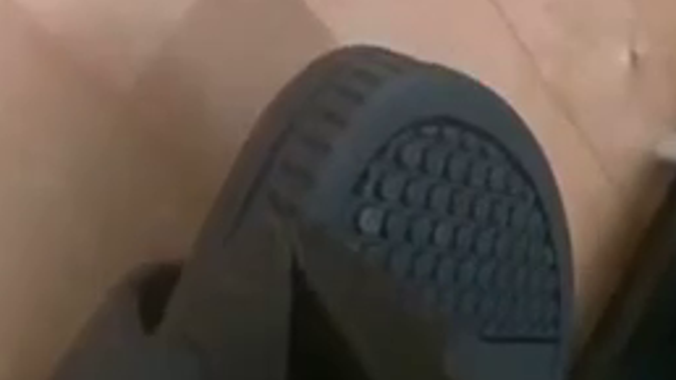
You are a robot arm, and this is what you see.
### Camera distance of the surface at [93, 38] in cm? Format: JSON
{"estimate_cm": 17.4}

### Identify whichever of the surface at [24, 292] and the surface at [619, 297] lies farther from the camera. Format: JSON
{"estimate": "surface at [619, 297]"}

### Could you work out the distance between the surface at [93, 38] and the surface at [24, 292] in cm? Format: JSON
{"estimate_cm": 5.6}

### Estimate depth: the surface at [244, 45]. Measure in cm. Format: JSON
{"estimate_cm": 20.0}

